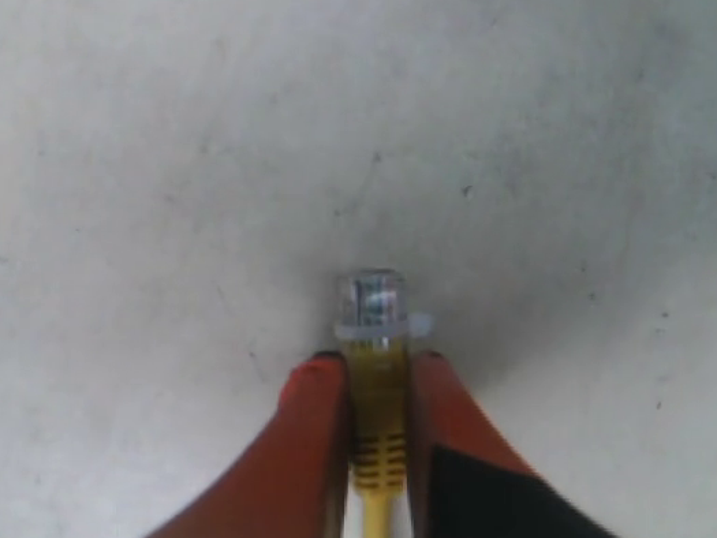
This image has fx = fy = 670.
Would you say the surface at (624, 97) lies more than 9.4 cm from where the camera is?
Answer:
Yes
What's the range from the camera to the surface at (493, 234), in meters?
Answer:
0.129 m
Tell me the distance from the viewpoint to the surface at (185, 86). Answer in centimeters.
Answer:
12.4 cm
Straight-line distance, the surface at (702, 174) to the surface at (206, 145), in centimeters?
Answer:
9.6 cm
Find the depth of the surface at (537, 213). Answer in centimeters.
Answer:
12.9 cm
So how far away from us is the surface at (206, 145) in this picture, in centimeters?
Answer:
12.5 cm
